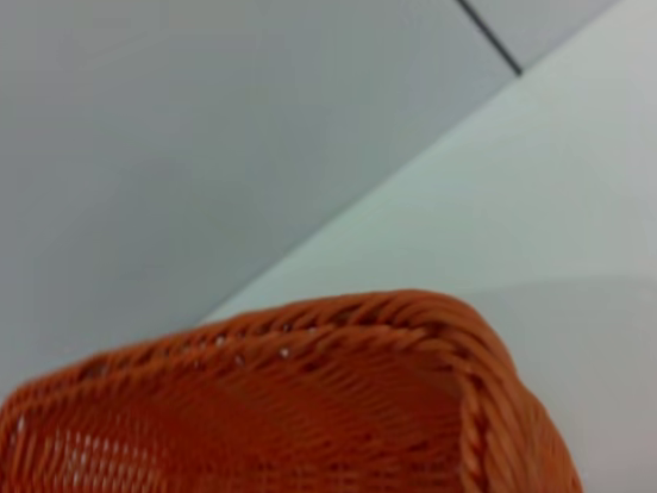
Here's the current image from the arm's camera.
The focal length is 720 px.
Tell me if pixel (438, 27) is nearer to the camera than 500 mm. (Y/N) -> Y.
Pixel (60, 6) from pixel (606, 475), distance? -> 286 mm.
Camera-to-pixel (143, 238) range? -> 404 mm.
Tell me the distance from the viewpoint to pixel (60, 6). -> 307 mm.
Which is the more faraway one, pixel (139, 88) or pixel (606, 475)? -> Pixel (139, 88).
depth from camera for pixel (448, 219) -> 365 mm.
What is the Euclidean distance between pixel (438, 27) and pixel (143, 238)? -> 194 mm.
Please tell me the depth of pixel (23, 379) as seen from the camera. -> 463 mm.
